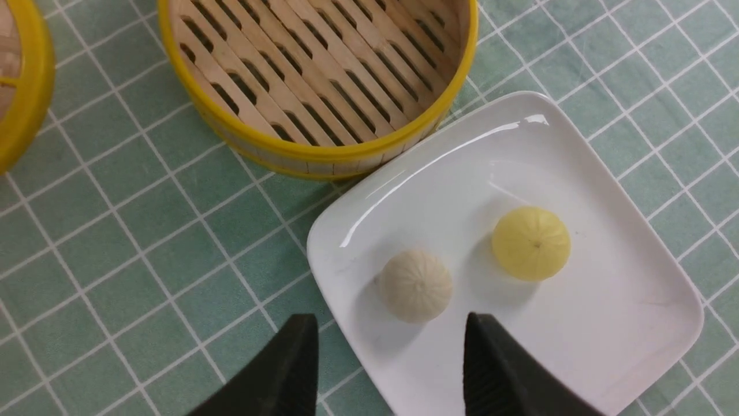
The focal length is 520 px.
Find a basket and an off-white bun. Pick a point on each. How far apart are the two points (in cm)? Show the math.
Basket: at (321, 80), depth ≈ 39.4 cm
Off-white bun: at (414, 282), depth ≈ 35.3 cm
Gap in the image plane ≈ 16.2 cm
Depth gap = 39.4 - 35.3 = 4.1 cm
Distance = sqrt(gap in the image plane^2 + depth gap^2) = sqrt(16.2^2 + 4.1^2) = 16.7 cm
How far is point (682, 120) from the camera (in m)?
0.443
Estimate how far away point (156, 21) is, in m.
0.419
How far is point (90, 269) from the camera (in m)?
0.380
